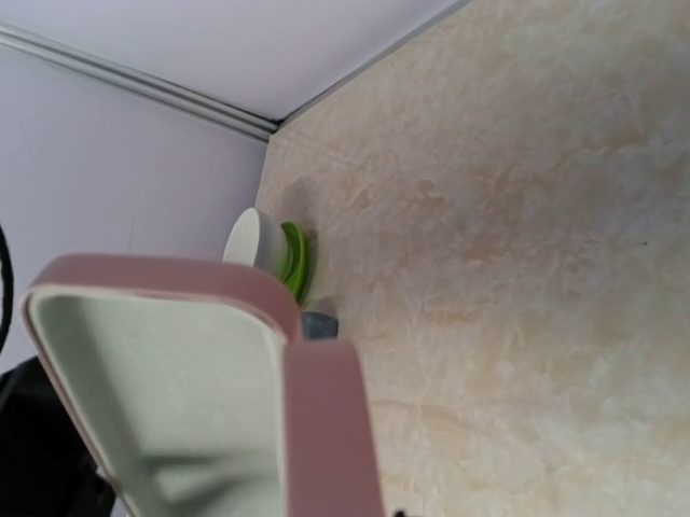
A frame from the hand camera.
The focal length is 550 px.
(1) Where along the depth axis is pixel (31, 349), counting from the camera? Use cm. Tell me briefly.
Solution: Looks like 72.8cm.
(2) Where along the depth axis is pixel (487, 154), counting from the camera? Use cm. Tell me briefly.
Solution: Looks like 45.1cm.
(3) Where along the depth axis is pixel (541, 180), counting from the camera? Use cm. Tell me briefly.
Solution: Looks like 39.3cm.
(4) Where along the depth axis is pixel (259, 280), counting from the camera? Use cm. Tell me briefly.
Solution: Looks like 12.9cm.
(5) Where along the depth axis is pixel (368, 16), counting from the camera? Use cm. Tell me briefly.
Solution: Looks like 63.1cm.
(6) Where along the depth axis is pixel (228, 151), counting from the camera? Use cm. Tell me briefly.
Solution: Looks like 94.5cm.
